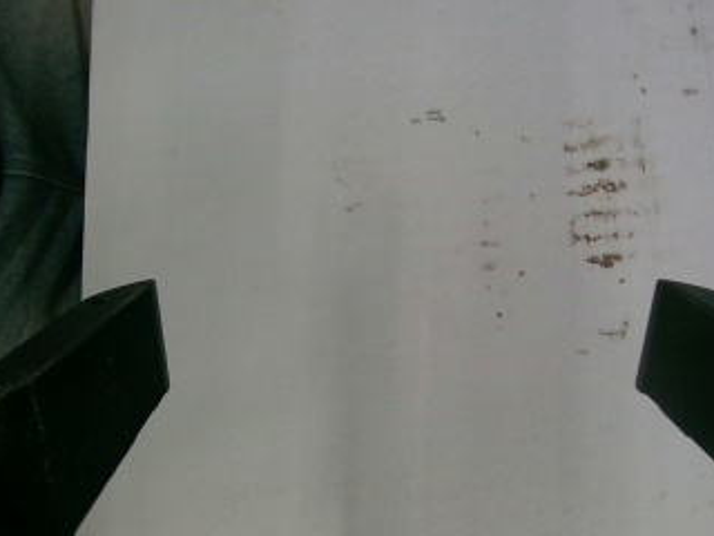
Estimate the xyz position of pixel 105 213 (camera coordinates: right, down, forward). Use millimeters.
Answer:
(-114, -25, 220)

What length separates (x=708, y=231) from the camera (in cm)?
22.7

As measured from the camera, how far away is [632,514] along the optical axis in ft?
0.695

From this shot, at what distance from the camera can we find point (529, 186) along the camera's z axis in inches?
8.93

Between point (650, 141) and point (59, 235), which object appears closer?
point (650, 141)

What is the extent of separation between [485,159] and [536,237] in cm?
4.4

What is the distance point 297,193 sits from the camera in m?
0.223

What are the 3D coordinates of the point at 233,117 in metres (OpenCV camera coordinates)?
(-0.058, -0.071, 0.227)

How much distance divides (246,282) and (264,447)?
0.238 ft

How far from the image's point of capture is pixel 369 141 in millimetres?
227

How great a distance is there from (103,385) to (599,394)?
0.686ft

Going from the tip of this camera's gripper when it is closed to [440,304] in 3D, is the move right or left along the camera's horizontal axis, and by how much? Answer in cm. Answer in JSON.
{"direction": "right", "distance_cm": 2.9}

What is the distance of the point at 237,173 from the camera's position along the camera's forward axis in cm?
22.4

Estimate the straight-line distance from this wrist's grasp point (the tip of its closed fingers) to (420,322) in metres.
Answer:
0.109

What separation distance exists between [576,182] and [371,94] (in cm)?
10.5

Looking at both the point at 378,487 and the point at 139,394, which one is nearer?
the point at 139,394

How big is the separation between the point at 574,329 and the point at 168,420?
0.185 meters

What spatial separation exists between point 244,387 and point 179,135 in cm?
12.0

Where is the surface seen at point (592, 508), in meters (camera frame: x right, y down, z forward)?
(0.103, 0.105, 0.212)

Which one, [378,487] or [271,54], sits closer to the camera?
[378,487]

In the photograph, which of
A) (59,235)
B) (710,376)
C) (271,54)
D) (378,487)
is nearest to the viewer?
(710,376)

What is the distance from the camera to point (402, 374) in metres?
0.216

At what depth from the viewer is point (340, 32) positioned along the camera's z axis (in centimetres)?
23.3

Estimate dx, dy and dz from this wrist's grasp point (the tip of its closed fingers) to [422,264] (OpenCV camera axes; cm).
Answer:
(2.1, -0.8, 10.9)

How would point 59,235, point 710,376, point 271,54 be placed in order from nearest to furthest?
1. point 710,376
2. point 271,54
3. point 59,235

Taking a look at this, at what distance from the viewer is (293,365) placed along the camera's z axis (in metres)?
0.215

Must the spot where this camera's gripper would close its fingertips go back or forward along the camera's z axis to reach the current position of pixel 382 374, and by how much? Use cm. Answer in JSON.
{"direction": "forward", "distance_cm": 10.3}
